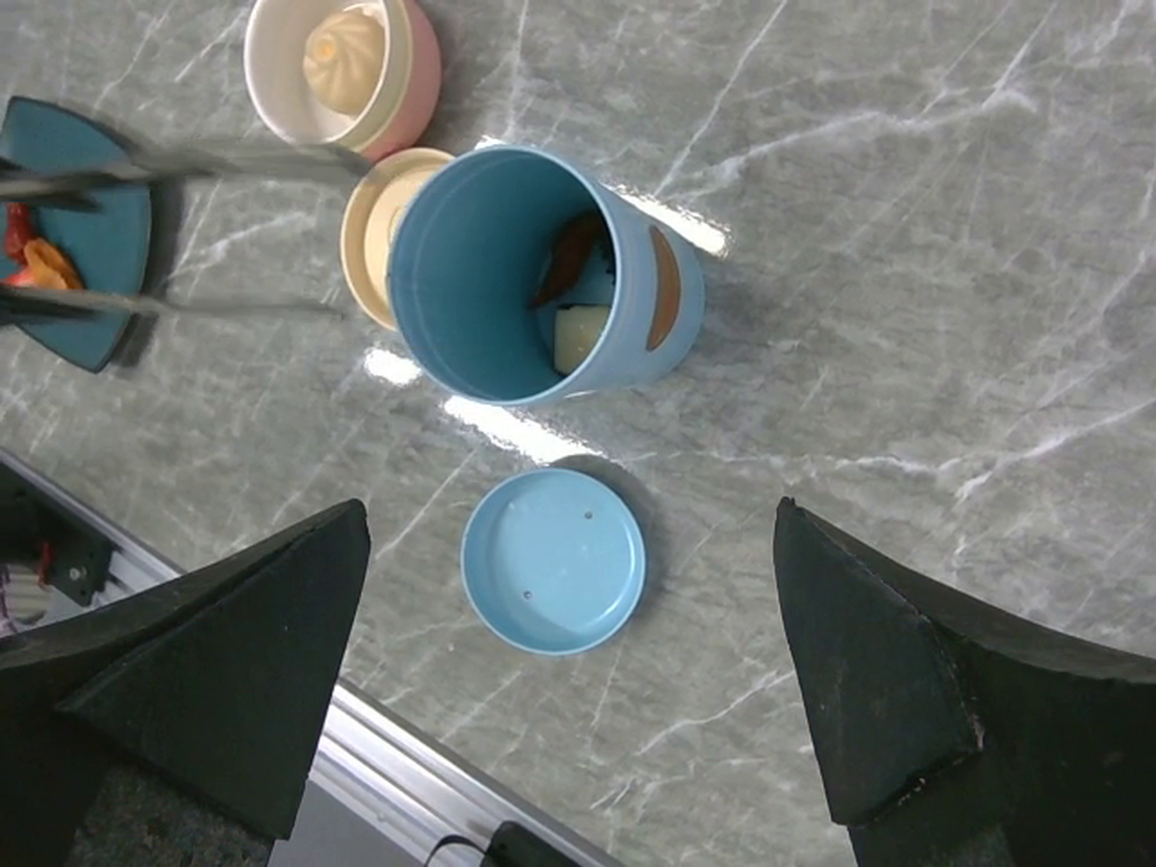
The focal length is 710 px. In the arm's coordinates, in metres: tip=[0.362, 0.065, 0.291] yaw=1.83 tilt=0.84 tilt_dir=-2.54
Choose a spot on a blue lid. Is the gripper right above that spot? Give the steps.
Blue lid: at (551, 546)
Going straight down, the gripper lands at: (756, 415)
Offset right in the image: about -0.124 m
Offset up in the image: about -0.085 m
Image right, in the arm's axes = (cos(yaw), sin(yaw)) = (cos(1.83), sin(1.83)) = (-0.256, 0.967)
Image up, in the arm's axes = (-sin(yaw), cos(yaw)) = (-0.967, -0.256)
Move = offset right * image right + offset up * image up = -0.124 * (-0.256, 0.967) + (-0.085) * (-0.967, -0.256) = (0.114, -0.098) m
Target = tip + move = (0.362, 0.065) + (0.114, -0.098) = (0.476, -0.033) m
Length of the move = sqrt(0.114^2 + (-0.098)^2) = 0.150 m
Lined up (within 0.02 m)? 0.150 >= 0.02, so no
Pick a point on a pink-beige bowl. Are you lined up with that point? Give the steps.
Pink-beige bowl: at (394, 118)
Going straight down, the gripper lands at: (756, 415)
Offset right in the image: about -0.211 m
Offset up in the image: about 0.177 m
Image right, in the arm's axes = (cos(yaw), sin(yaw)) = (cos(1.83), sin(1.83)) = (-0.256, 0.967)
Image up, in the arm's axes = (-sin(yaw), cos(yaw)) = (-0.967, -0.256)
Move = offset right * image right + offset up * image up = -0.211 * (-0.256, 0.967) + 0.177 * (-0.967, -0.256) = (-0.117, -0.249) m
Target = tip + move = (0.362, 0.065) + (-0.117, -0.249) = (0.245, -0.184) m
Length of the move = sqrt((-0.117)^2 + (-0.249)^2) = 0.275 m
Lined up (within 0.02 m)? 0.275 >= 0.02, so no
